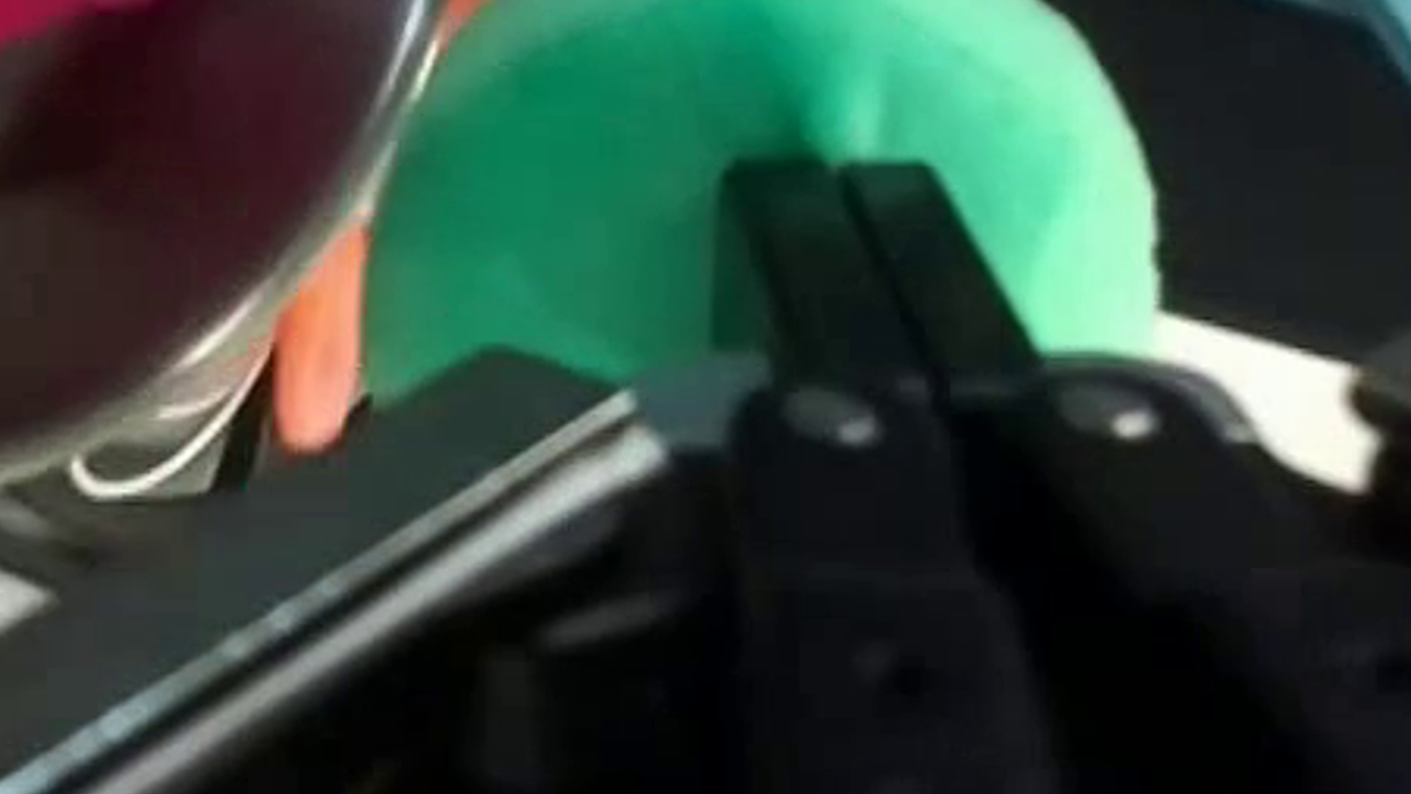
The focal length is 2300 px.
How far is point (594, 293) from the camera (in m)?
0.173
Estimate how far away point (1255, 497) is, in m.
0.118
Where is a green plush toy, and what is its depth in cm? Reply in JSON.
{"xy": [729, 32], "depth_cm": 17.1}
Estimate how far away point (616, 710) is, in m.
0.122
